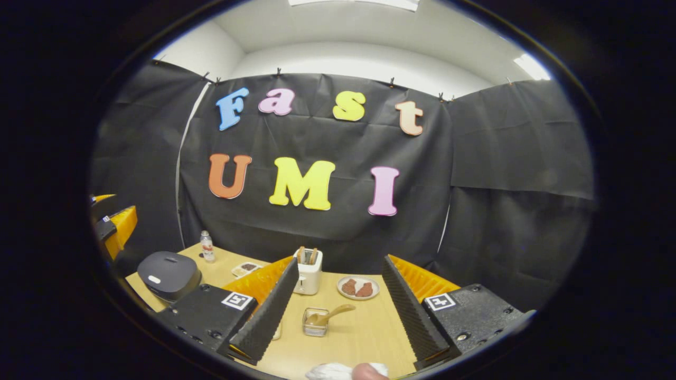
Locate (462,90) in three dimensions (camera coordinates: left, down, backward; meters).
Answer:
(-1.179, -1.139, -1.025)

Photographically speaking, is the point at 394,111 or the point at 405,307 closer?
the point at 405,307

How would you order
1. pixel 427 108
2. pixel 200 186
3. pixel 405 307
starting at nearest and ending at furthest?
pixel 405 307, pixel 200 186, pixel 427 108

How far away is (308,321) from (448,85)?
2047 mm

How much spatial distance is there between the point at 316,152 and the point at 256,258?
842mm

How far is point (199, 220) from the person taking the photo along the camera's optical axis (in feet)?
2.85

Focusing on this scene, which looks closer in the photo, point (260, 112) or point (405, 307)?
point (405, 307)

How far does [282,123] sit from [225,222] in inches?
31.46

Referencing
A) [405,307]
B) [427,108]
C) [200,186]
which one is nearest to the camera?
[405,307]

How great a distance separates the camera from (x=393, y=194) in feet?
3.15

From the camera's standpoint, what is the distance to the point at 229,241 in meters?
0.90

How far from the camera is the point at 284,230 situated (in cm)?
93.6

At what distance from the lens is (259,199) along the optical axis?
3.066 feet

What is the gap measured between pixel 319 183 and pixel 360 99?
27.64 inches

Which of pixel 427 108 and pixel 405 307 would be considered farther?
pixel 427 108

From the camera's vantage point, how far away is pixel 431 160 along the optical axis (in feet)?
3.20

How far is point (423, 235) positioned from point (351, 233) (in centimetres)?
45.3

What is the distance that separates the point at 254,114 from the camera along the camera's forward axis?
922mm

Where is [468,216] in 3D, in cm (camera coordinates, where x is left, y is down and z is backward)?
(-73.2, 14.6, -77.3)

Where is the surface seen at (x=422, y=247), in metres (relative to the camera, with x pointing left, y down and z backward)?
(-0.516, 0.387, -0.944)

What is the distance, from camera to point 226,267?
667 millimetres

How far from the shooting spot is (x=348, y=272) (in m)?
0.94

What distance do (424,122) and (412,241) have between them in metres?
0.92
